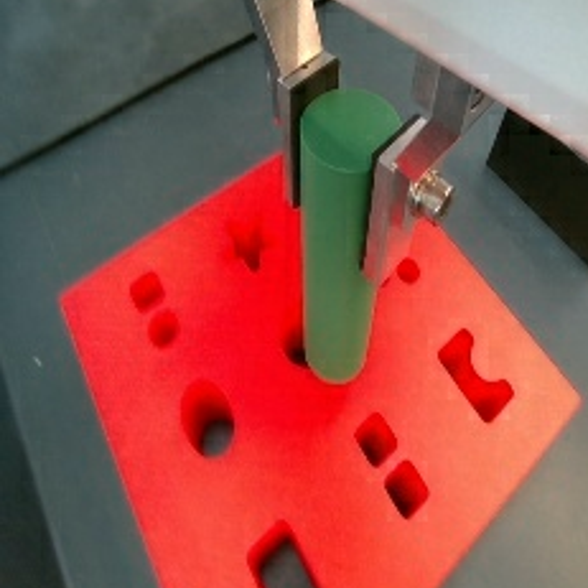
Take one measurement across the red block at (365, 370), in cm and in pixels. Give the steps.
Real size ≈ 22.5 cm
Edges: (139, 521), (489, 288)
Size in pixels = √((489 - 139)² + (521 - 288)²) = 420 px
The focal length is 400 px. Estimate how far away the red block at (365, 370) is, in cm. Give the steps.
Distance = focal length × real size / size in pixels = 400 × 22.5 / 420 = 21.4 cm
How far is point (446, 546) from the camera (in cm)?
19.6
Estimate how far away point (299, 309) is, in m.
0.254
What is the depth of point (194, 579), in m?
0.187
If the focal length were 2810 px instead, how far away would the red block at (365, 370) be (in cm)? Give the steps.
Distance = focal length × real size / size in pixels = 2810 × 22.5 / 420 = 150.5 cm
